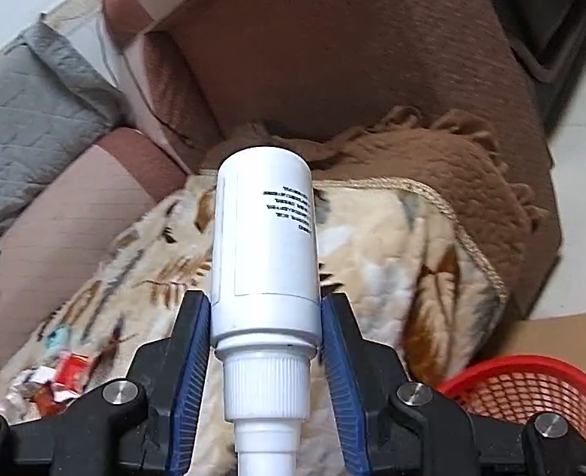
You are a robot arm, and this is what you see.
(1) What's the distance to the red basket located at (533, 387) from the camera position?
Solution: 39 cm
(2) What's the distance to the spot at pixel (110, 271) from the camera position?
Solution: 89 cm
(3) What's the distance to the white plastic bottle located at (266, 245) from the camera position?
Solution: 12 cm
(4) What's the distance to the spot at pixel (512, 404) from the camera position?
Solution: 41 cm
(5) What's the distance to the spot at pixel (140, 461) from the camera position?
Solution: 7 cm
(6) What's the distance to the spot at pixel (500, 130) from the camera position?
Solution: 58 cm
